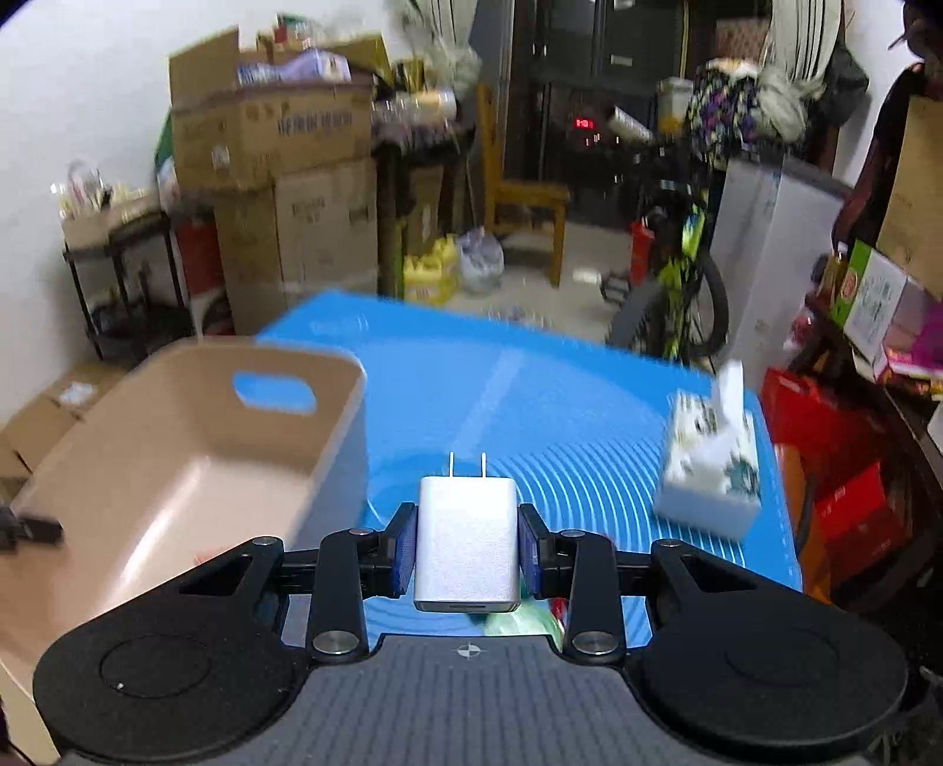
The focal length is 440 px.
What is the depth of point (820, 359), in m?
0.938
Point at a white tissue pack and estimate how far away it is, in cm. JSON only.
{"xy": [708, 490], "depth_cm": 31.5}
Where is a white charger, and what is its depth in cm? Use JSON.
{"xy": [466, 535], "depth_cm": 12.3}
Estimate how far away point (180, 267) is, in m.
0.920
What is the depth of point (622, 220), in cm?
283.3
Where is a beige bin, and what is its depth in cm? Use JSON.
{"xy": [175, 472], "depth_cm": 33.9}
